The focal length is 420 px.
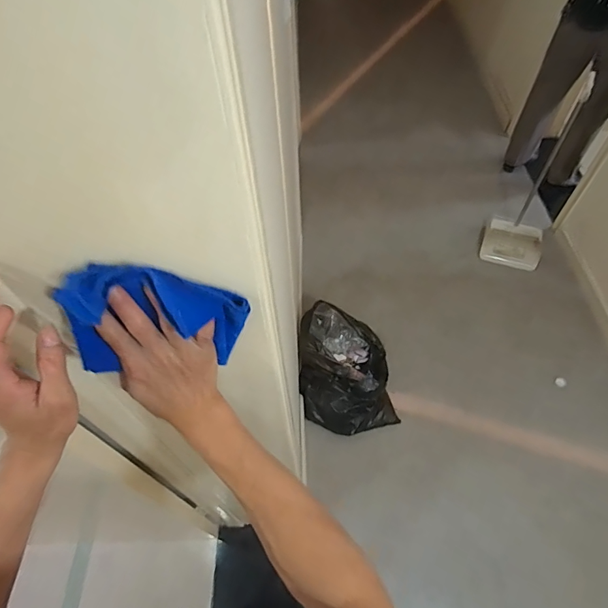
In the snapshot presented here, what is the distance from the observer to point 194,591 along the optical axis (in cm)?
133.7

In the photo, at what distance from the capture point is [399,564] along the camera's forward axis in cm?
141.8

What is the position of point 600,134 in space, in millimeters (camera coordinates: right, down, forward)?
(1473, -837, 2167)

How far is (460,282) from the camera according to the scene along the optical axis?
2.13 meters

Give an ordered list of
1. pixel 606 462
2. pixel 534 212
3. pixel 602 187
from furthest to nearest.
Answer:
pixel 534 212
pixel 602 187
pixel 606 462

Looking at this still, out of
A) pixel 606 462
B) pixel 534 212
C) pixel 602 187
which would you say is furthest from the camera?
pixel 534 212

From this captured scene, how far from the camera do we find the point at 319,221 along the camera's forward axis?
2.39 m

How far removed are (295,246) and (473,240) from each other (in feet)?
3.27

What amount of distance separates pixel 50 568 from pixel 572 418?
6.995 feet

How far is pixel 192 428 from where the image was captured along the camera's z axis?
1.409ft

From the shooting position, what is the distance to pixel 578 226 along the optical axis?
211.8 centimetres

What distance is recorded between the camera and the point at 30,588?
4.162 feet

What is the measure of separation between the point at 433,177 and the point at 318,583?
2.55 meters

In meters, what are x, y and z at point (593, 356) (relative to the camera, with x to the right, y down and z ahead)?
(1.246, 0.228, 1.827)

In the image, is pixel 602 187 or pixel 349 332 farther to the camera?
pixel 602 187

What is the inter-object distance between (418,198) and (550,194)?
0.74m

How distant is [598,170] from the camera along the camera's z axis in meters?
1.97

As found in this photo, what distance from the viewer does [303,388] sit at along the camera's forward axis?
64.29 inches

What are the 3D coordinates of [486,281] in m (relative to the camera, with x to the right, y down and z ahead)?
(0.902, -0.106, 2.096)

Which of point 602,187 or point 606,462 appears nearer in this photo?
point 606,462

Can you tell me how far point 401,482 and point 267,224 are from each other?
1133mm

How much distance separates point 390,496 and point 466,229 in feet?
4.85

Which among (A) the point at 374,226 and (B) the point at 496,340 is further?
(A) the point at 374,226
